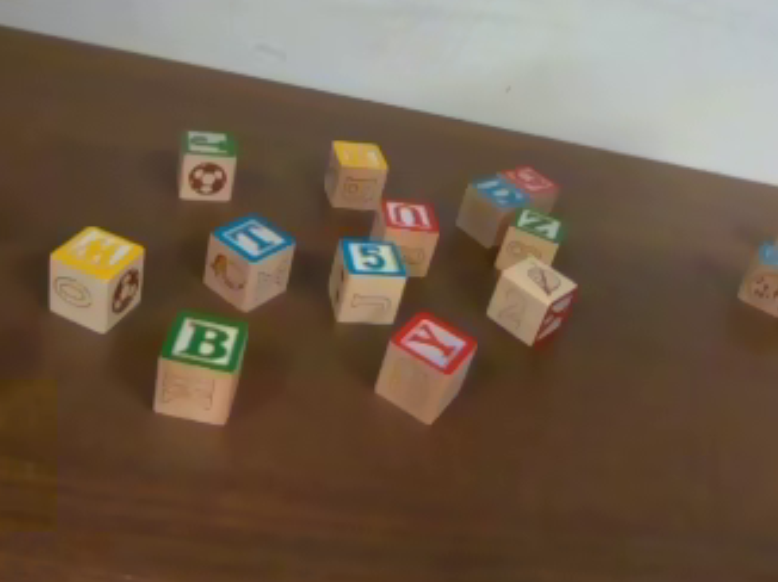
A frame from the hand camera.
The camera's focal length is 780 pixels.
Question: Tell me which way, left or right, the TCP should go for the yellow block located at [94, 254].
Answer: left

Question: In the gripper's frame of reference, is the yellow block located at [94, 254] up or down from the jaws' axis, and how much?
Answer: down: 99 millimeters

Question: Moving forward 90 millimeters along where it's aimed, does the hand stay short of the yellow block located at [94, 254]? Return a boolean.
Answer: true

